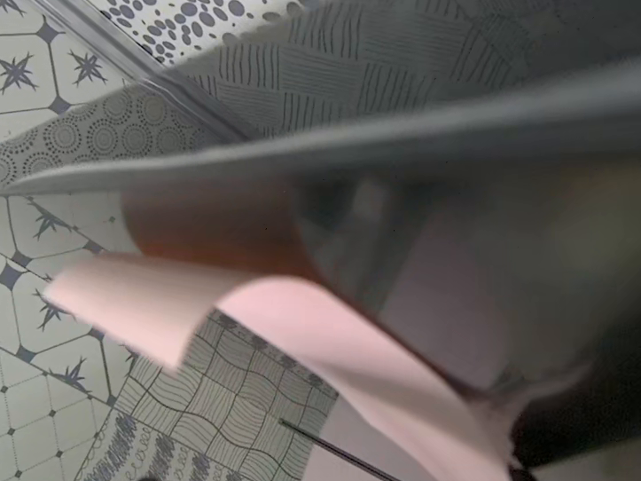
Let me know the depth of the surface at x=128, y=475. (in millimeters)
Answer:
Close to 709 mm.
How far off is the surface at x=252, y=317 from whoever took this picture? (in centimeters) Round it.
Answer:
The surface at x=252, y=317 sits about 7 cm away.
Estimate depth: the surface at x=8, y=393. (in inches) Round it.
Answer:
The surface at x=8, y=393 sits about 25 in away.
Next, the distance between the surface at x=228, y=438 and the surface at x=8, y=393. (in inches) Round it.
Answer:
~11 in
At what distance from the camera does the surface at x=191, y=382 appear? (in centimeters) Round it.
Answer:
Roughly 76 cm.
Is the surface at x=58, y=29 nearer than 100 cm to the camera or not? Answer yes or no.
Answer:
yes
